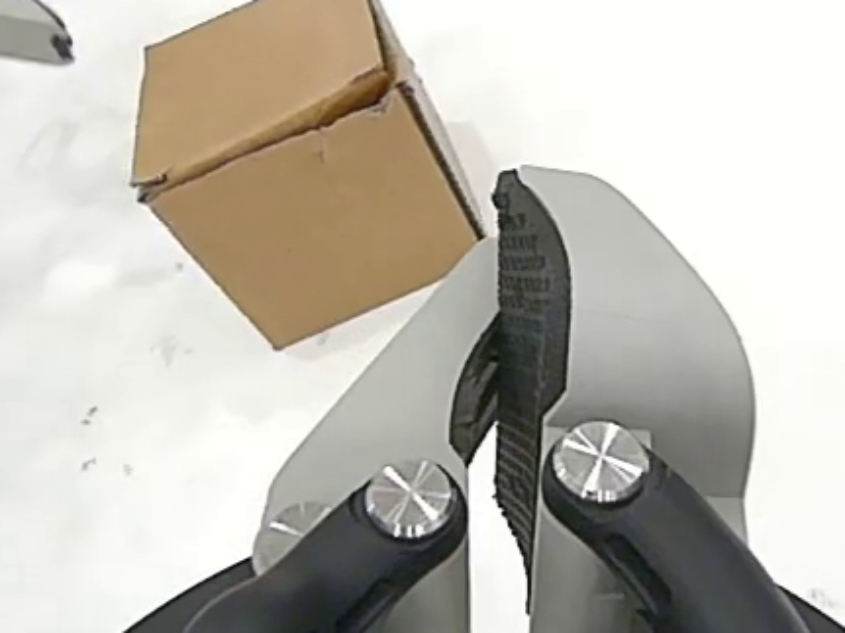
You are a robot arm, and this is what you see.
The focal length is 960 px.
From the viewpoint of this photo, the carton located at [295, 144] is 276 mm away.
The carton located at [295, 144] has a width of 85 mm.
